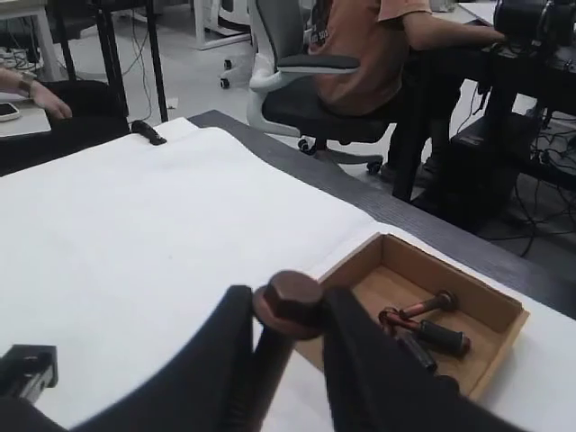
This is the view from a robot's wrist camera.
**Question:** Can you see whether pixel column 443, row 153 or pixel column 249, row 197 is farther from the camera?
[A] pixel column 443, row 153 [B] pixel column 249, row 197
**Answer:** A

**Question:** Given the white bench at column 136, row 226 and pixel column 156, row 153, return the one farther from the camera.
[A] pixel column 156, row 153 [B] the white bench at column 136, row 226
**Answer:** A

**Question:** Distance of pixel column 355, row 85 from the lens?
[A] 1.37 m [B] 0.95 m
**Answer:** A

